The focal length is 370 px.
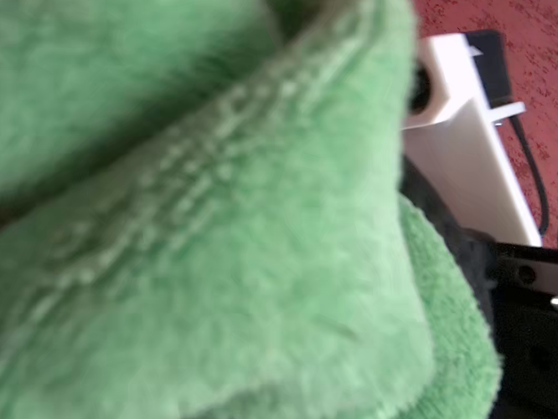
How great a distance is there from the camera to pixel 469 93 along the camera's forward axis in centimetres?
15.1

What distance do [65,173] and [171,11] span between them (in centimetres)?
2.4

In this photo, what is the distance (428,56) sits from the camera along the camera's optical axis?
5.82 inches

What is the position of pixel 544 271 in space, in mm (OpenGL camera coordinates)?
(86, -18, -139)

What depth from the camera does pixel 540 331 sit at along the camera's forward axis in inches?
5.22

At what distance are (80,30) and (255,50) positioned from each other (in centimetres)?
2.4

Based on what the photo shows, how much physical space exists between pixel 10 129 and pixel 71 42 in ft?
0.041

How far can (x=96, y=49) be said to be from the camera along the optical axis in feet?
0.136

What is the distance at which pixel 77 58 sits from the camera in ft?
0.134

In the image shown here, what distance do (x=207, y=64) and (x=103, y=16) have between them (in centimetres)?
1.4

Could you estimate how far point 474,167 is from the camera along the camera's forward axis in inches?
6.26

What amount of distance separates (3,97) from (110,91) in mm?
12

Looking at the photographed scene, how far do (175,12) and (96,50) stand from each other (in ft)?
0.036

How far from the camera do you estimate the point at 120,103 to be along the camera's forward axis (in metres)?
0.045

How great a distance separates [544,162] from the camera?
66.9cm

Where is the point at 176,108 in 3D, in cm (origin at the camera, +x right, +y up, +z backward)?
(-1.4, 1.3, -5.0)

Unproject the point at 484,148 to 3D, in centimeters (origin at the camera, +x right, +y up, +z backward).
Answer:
(7.8, 2.3, -15.5)

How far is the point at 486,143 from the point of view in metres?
0.154
